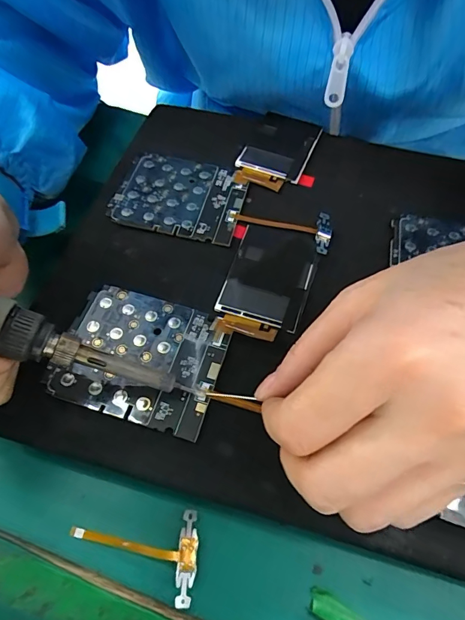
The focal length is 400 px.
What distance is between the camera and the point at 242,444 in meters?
0.176

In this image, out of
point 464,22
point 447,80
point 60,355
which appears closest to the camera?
point 60,355

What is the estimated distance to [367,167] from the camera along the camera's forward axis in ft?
0.904

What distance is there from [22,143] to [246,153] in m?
0.135

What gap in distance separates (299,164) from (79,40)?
174 millimetres

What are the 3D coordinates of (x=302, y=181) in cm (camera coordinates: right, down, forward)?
(4.6, -8.3, 26.0)

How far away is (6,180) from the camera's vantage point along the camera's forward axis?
0.723 ft

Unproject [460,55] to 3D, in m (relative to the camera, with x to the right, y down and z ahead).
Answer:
(0.118, -0.132, 0.207)

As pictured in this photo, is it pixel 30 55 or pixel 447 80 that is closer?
pixel 447 80

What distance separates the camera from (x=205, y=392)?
183 millimetres

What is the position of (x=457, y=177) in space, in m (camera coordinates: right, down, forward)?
(0.150, -0.088, 0.266)

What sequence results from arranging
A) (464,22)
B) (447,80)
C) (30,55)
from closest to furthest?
(464,22), (447,80), (30,55)

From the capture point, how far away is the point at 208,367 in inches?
7.44

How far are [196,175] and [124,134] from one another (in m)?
0.107

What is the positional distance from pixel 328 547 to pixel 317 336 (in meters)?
0.096

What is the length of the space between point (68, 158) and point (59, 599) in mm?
225

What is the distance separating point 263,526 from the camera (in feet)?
0.592

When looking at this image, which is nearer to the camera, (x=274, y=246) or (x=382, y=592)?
(x=382, y=592)

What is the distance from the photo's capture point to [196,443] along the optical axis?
17.3 cm

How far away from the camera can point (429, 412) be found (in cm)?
11.2

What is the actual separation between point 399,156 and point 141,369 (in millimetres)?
233

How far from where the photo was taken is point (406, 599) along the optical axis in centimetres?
17.0

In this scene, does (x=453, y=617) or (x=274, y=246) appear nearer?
(x=453, y=617)
